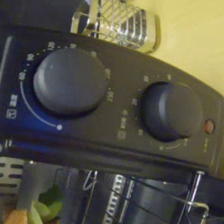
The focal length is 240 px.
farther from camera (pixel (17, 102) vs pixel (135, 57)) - Pixel (135, 57).
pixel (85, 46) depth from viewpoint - 112 mm.
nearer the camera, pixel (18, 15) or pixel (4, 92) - Pixel (4, 92).
